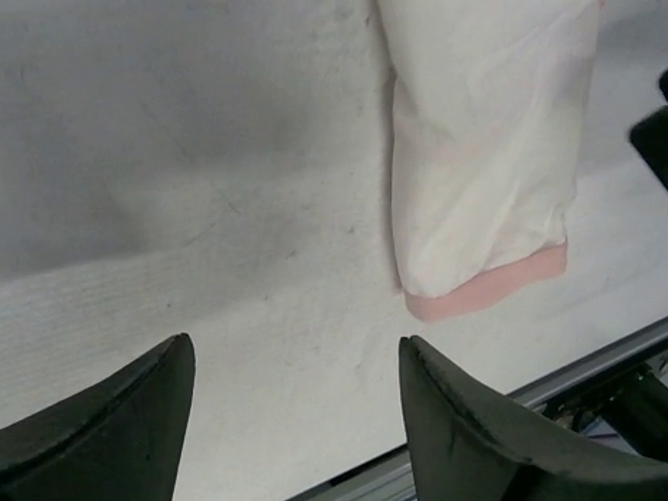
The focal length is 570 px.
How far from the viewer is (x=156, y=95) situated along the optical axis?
140 mm

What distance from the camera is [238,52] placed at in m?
0.145

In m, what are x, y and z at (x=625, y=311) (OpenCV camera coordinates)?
(0.217, 0.046, 0.423)

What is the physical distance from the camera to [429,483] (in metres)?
0.111

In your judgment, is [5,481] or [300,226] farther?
[300,226]

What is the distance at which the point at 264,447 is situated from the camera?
10.73 inches

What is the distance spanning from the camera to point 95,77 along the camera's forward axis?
0.130 meters

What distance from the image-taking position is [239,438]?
0.842 ft

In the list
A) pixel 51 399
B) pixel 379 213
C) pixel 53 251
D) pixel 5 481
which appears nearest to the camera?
pixel 5 481

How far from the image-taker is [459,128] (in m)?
0.184

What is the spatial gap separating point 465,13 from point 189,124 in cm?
8.3

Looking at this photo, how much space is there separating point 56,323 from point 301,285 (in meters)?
0.086

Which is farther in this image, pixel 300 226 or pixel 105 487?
pixel 300 226

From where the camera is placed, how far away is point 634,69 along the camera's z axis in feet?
0.788

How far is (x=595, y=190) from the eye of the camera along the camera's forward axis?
0.938 ft

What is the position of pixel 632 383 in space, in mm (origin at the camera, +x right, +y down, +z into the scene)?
(269, 120, 508)

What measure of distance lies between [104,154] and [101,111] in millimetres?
12

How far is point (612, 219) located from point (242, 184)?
23.3 centimetres

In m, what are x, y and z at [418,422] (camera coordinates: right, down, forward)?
(0.019, 0.038, 0.123)

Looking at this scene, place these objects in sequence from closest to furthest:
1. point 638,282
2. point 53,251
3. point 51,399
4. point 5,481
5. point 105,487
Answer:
point 5,481 < point 105,487 < point 53,251 < point 51,399 < point 638,282

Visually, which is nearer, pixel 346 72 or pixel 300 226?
pixel 346 72

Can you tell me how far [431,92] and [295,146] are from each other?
4.3 cm

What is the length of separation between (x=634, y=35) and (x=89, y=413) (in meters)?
0.235
